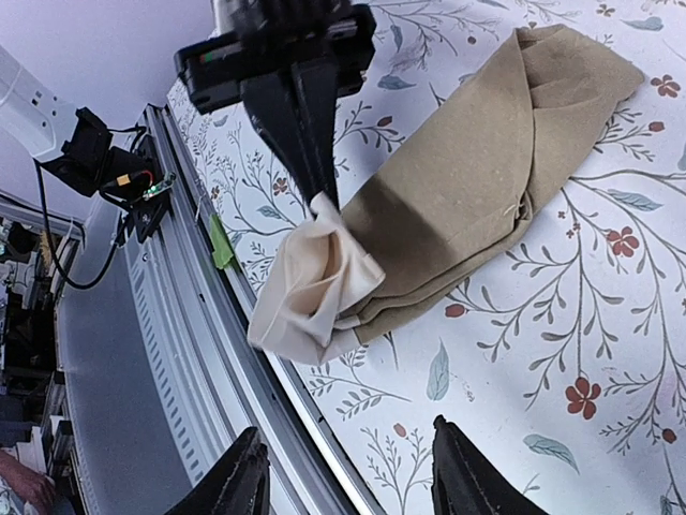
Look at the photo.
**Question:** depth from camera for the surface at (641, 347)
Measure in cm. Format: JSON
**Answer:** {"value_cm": 12.1}

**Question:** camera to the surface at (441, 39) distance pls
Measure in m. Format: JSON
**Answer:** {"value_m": 0.223}

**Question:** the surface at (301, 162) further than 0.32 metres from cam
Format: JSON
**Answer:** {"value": false}

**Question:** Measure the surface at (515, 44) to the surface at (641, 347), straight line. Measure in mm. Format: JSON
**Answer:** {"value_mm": 173}

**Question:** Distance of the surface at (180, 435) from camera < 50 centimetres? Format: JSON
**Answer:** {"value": true}

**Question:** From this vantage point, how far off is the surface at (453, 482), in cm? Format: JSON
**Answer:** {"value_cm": 7.3}

